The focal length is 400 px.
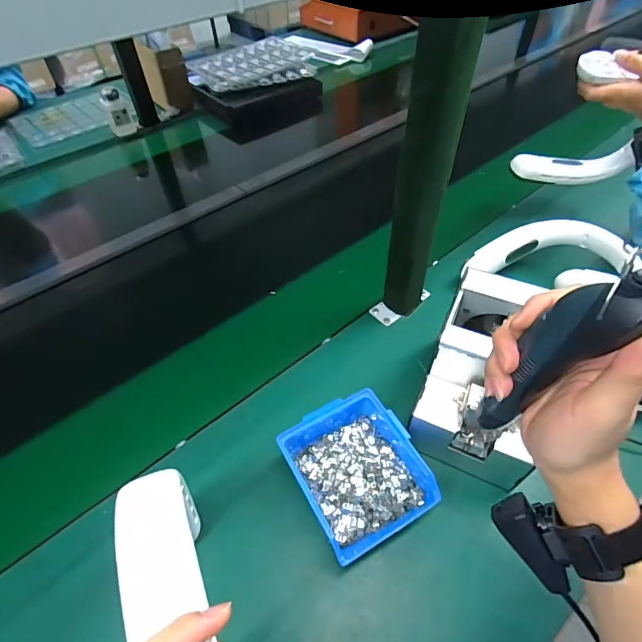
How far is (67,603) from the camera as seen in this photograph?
0.399m

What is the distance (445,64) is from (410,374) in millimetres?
347

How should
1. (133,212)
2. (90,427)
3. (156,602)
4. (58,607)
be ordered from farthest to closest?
(133,212) > (90,427) > (58,607) > (156,602)

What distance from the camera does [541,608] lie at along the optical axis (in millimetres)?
369

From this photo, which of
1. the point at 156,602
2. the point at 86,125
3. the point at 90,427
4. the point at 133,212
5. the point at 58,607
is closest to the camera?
the point at 156,602

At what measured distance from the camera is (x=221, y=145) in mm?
1382

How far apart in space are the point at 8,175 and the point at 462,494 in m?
1.241

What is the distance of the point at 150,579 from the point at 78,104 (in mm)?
1453

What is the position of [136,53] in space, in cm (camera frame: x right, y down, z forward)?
(-46.8, -68.0, 101.2)

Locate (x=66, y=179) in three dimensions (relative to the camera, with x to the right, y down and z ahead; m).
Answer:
(-0.707, -0.393, 1.106)

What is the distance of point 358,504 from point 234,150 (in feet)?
4.427

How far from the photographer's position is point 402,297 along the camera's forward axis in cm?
58.1

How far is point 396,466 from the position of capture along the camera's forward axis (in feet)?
1.429

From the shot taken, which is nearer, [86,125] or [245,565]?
[245,565]

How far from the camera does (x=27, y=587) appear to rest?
1.298 ft

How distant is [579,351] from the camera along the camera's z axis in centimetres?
24.1

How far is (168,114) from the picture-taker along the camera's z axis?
1146 mm

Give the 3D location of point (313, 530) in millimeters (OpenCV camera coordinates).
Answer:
(-8, 222, 421)

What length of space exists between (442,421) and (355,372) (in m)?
0.156

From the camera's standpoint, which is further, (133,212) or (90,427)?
(133,212)

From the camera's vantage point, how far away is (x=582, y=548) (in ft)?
0.905

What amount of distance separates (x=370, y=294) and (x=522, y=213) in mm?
418

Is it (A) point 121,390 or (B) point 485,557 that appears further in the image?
(A) point 121,390
